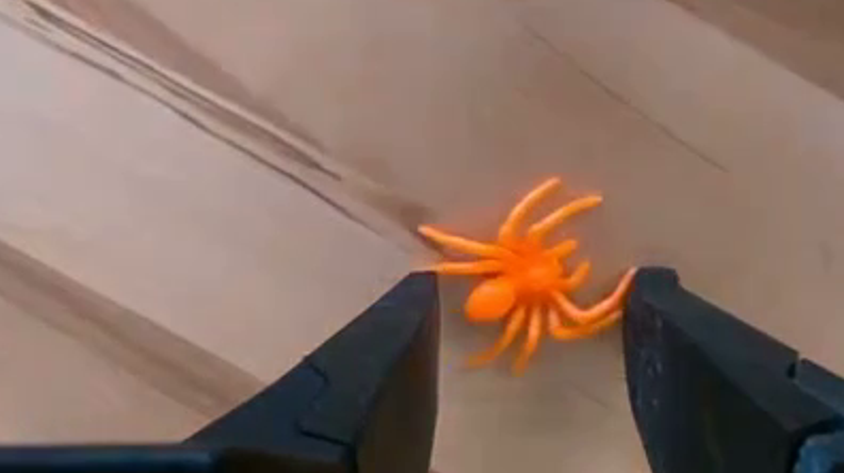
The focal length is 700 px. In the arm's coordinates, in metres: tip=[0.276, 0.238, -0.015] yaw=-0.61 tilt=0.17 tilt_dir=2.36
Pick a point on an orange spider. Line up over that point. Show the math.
Orange spider: pixel (521, 271)
Where the gripper would land: (538, 300)
Gap right in the picture ≈ -0.003 m
Gap up in the picture ≈ 0.006 m
Picture right, in the arm's axes = (cos(yaw), sin(yaw)) = (cos(-0.61), sin(-0.61)) = (0.820, -0.573)
Picture up, in the arm's axes = (-sin(yaw), cos(yaw)) = (0.573, 0.820)
Move = gap right * picture right + gap up * picture up = -0.003 * (0.820, -0.573) + 0.006 * (0.573, 0.820) = (0.001, 0.007) m
Target = tip + move = (0.276, 0.238) + (0.001, 0.007) = (0.277, 0.245) m
Length of the move = sqrt(0.001^2 + 0.007^2) = 0.007 m
Lined up before moving (within 0.02 m)? 0.007 < 0.02, so yes
